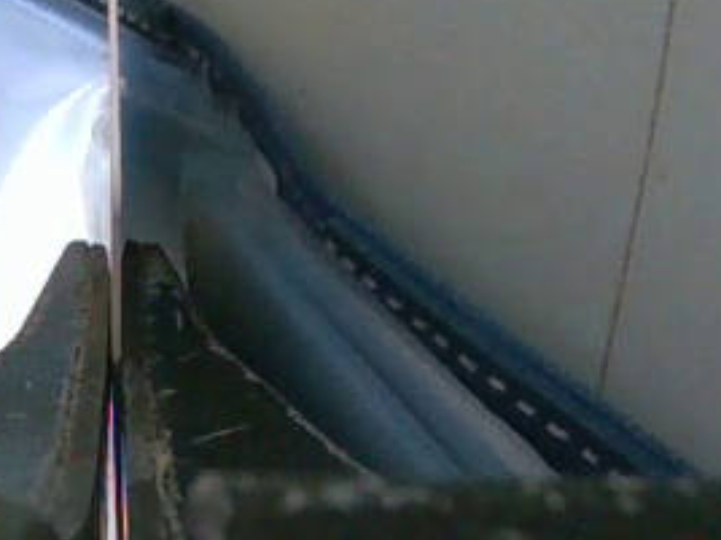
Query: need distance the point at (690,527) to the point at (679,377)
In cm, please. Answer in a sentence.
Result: It comes to 7.2 cm.
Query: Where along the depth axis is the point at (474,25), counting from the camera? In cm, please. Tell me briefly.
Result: Looks like 10.7 cm.
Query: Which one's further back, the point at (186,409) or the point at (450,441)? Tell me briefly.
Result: Looks like the point at (450,441).
